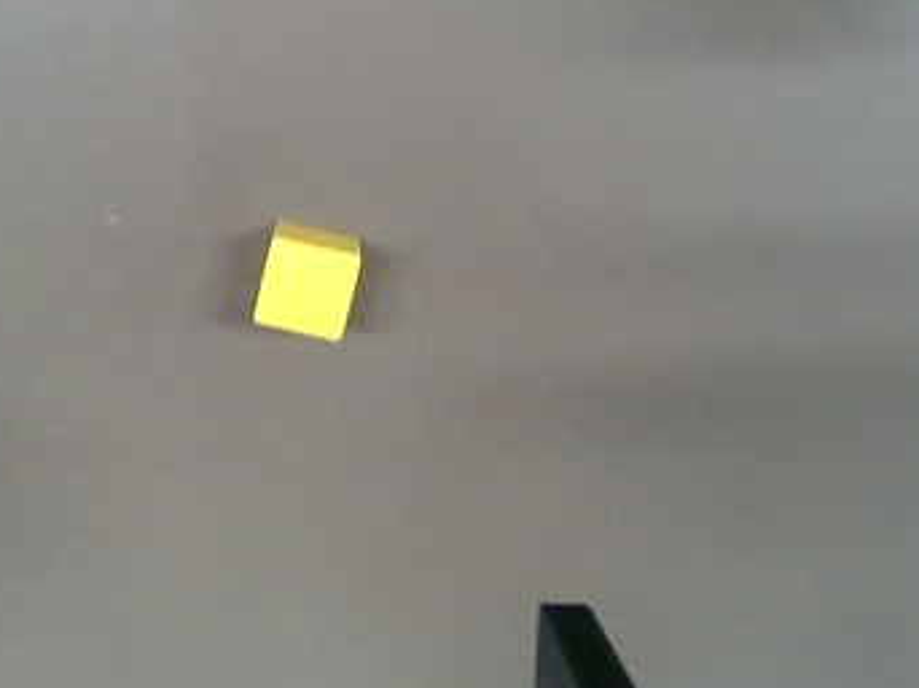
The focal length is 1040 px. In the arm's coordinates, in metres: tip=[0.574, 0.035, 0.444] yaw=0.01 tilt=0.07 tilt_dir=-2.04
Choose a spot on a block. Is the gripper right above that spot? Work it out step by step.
Block: pixel (313, 267)
Going straight down, the gripper lands at: (309, 213)
Error right in the image ≈ 0.003 m
Error up in the image ≈ -0.022 m
Image right, in the arm's axes = (cos(yaw), sin(yaw)) = (cos(0.01), sin(0.01)) = (1.000, 0.010)
Image up, in the arm's axes = (-sin(yaw), cos(yaw)) = (-0.010, 1.000)
Move = error right × image right + error up × image up = 0.003 × (1.000, 0.010) + (-0.022) × (-0.010, 1.000) = (0.003, -0.022) m
New position = tip + move = (0.574, 0.035) + (0.003, -0.022) = (0.577, 0.013) m
Distance to move = √(0.003² + (-0.022)²) = 0.022 m
Lined up (within 0.02 m)? 0.022 ≥ 0.02, so no
